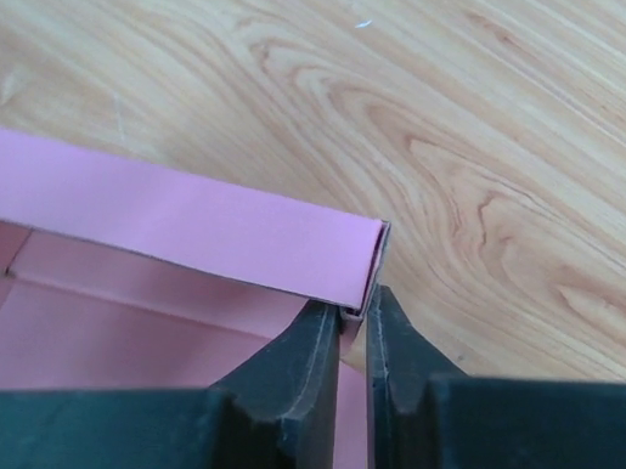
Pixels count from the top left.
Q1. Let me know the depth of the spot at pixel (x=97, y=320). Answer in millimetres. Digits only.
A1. 190

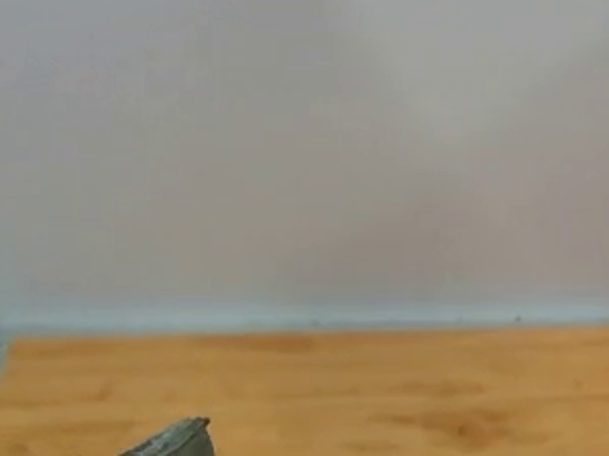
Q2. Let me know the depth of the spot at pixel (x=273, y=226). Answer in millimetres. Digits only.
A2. 896

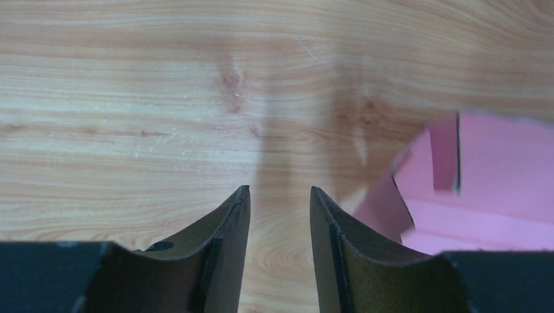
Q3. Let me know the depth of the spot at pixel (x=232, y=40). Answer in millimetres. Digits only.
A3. 180

